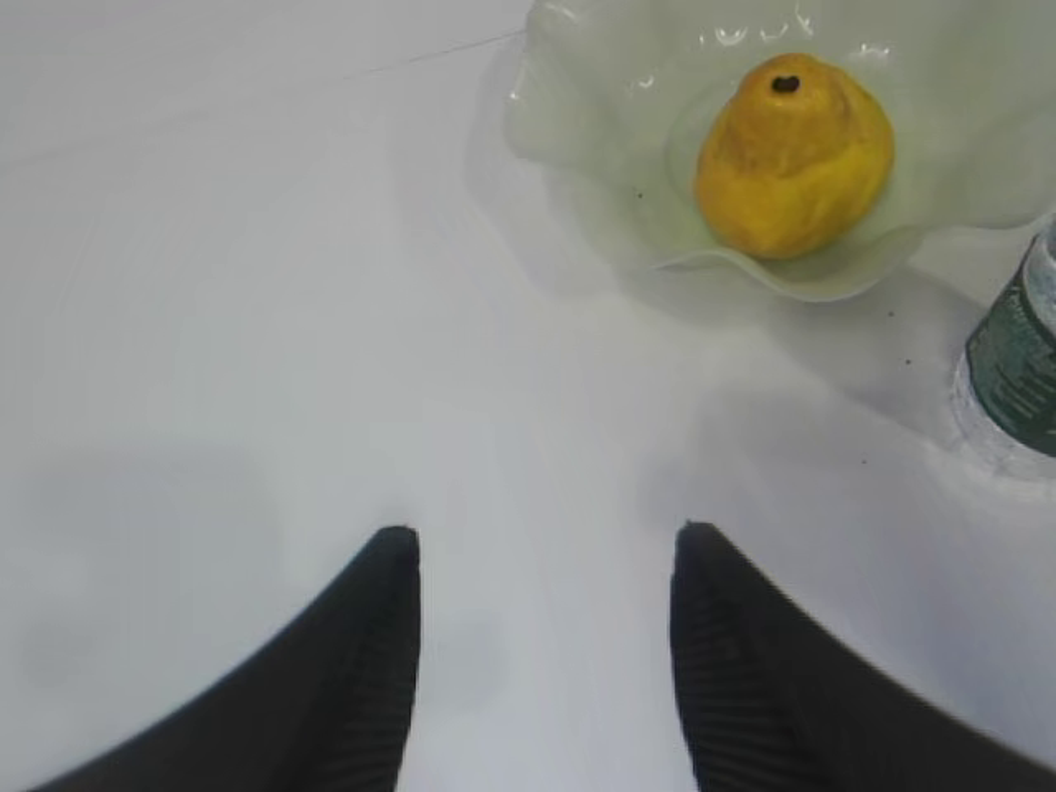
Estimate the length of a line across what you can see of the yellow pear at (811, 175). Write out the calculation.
True size ≈ 6.7 cm
Opposite edges: (719, 114), (866, 212)
Size in the image = √((866 - 719)² + (212 - 114)²) = 177 px
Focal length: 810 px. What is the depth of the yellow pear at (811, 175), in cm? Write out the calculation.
Depth = focal length · true size / size in the image = 810 · 6.7 / 177 = 30.7 cm
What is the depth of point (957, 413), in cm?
28.9
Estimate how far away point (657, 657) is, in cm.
27.5
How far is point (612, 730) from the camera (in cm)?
26.7
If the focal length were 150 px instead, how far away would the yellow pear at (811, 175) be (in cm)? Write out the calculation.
Depth = focal length · true size / size in the image = 150 · 6.7 / 177 = 5.7 cm
